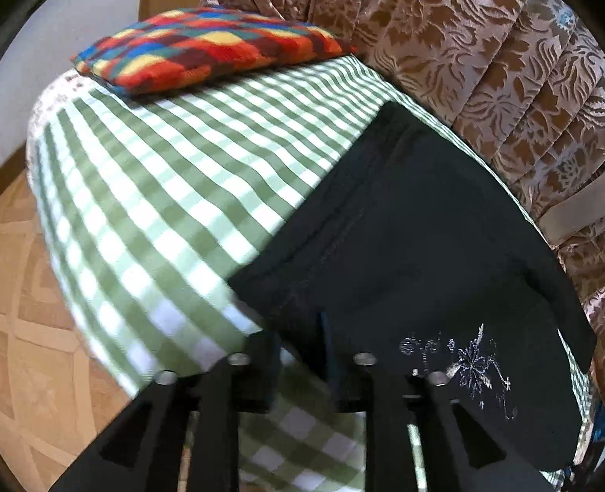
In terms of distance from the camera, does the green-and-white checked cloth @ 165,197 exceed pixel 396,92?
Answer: Nope.
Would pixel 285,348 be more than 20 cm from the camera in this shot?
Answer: Nope.
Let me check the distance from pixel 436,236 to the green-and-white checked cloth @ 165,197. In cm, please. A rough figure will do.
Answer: 21 cm.
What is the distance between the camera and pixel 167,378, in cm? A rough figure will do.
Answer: 6 cm.
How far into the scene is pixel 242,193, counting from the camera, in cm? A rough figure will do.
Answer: 16 cm.
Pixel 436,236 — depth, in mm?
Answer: 191 mm.
